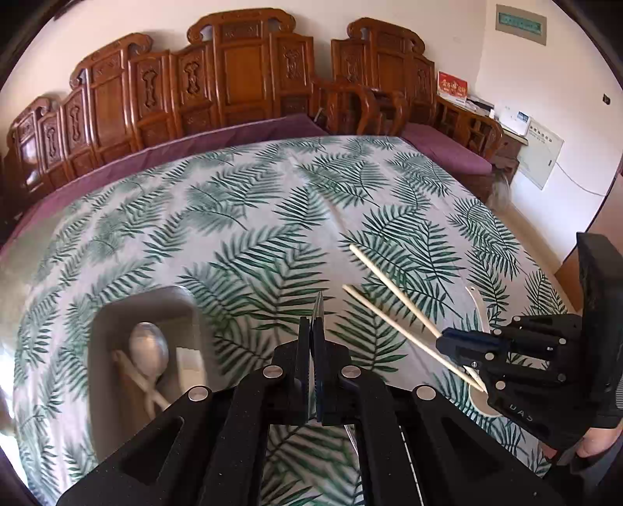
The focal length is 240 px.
<question>Point to the leaf-print tablecloth.</question>
<answer>(273, 218)</answer>
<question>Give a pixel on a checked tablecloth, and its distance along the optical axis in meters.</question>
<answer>not in view</answer>
<question>How far into the scene is the spot at (340, 308), counting from the camera in meters?</question>
<answer>0.244 metres</answer>
